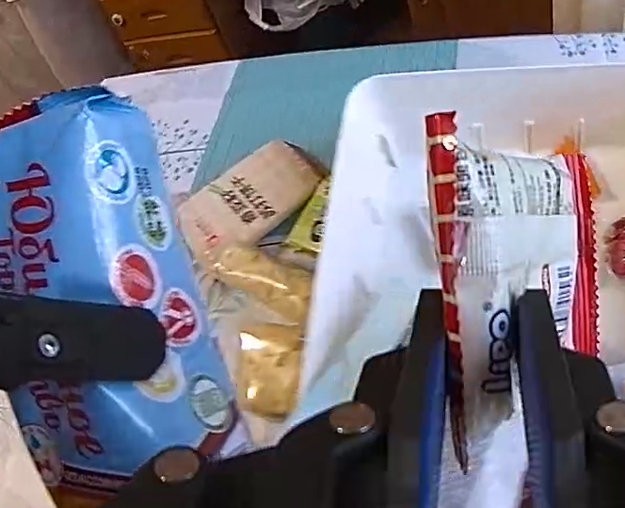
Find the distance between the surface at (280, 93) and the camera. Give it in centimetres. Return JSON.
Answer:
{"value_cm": 53.4}
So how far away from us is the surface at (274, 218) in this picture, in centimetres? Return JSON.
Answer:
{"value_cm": 43.9}
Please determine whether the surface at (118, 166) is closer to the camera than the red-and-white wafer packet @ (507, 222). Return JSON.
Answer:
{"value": false}
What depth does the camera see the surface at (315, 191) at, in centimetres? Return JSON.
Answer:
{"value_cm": 45.6}
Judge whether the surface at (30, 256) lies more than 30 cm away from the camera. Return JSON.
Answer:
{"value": false}
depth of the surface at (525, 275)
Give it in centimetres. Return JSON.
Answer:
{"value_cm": 10.7}
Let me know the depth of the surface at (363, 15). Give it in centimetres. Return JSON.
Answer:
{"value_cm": 144.0}
